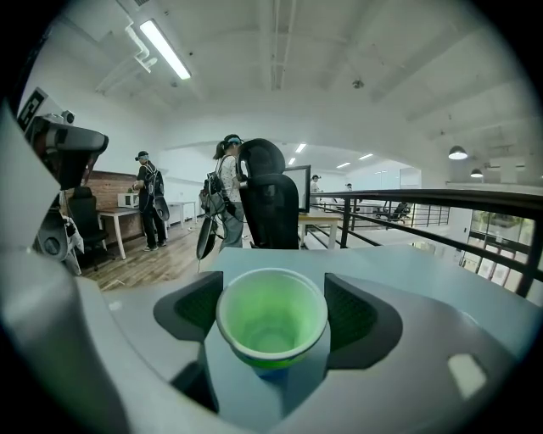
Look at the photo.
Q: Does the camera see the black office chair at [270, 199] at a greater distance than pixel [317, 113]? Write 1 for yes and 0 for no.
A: 0
